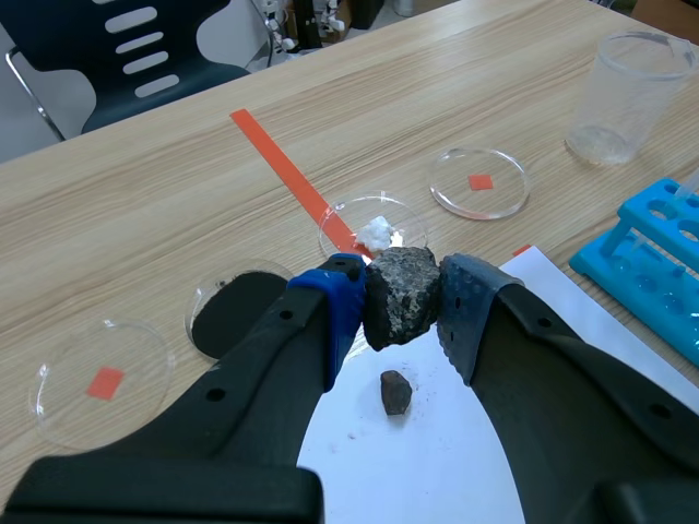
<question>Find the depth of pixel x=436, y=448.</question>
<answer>261 mm.</answer>
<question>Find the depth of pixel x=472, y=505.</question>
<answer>242 mm.</answer>
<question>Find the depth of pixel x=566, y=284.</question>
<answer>327 mm.</answer>
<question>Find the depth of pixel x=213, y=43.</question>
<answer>1577 mm.</answer>
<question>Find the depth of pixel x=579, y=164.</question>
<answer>408 mm.</answer>
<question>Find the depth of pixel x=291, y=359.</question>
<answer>94 mm.</answer>
